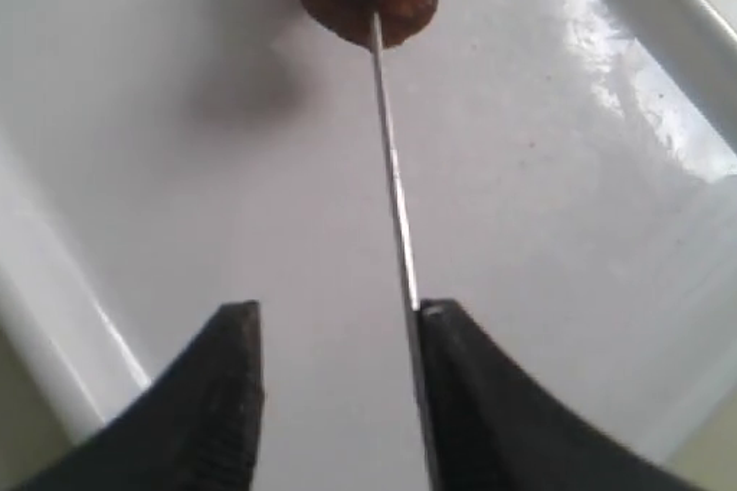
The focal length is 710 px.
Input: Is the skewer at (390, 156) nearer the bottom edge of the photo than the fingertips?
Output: no
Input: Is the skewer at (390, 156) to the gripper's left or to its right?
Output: right
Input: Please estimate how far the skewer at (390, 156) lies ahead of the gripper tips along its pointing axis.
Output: 6.4cm
